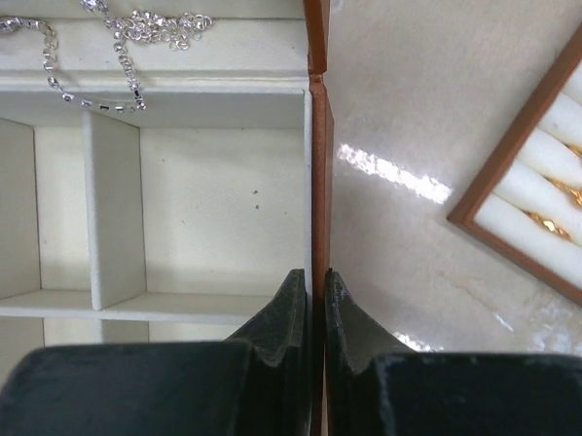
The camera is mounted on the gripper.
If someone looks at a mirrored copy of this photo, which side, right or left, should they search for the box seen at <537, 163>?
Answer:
left
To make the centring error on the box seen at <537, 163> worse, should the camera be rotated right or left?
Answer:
left
